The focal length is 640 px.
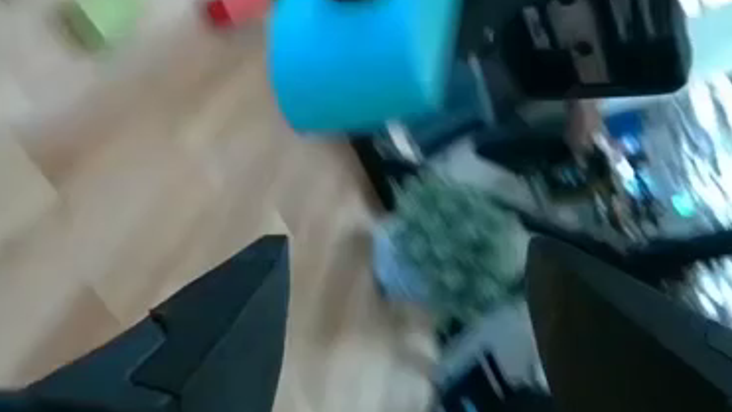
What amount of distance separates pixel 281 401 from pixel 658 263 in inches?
18.54

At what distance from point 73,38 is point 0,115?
0.08 metres

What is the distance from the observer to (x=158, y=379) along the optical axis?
6.1 centimetres

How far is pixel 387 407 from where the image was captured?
24.14 inches

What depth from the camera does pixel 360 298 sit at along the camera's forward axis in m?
0.62

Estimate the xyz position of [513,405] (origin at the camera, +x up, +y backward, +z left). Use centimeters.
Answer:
(-28.1, -93.2, -21.0)

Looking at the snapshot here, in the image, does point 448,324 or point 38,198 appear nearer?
point 38,198

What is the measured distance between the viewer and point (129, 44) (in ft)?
1.33

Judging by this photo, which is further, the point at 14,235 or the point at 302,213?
the point at 302,213

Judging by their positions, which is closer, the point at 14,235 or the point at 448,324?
the point at 14,235

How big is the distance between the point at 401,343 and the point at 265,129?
28.2cm

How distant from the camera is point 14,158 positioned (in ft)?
1.01

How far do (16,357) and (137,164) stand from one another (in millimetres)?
138

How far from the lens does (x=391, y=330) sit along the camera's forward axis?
672 millimetres

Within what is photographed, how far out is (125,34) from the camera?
1.323 ft

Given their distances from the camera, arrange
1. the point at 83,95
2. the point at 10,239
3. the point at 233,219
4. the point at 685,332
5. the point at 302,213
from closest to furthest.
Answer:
the point at 685,332 < the point at 10,239 < the point at 83,95 < the point at 233,219 < the point at 302,213

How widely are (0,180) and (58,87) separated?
6.9cm

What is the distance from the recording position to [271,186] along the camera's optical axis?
523mm

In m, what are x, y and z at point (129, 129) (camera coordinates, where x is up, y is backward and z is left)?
(0.047, -0.385, 0.144)

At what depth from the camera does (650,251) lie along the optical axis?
0.72 m

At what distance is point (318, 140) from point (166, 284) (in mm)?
283

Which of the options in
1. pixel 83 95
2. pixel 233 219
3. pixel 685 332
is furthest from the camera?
pixel 233 219

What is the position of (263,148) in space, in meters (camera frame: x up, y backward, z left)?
(0.048, -0.529, 0.085)
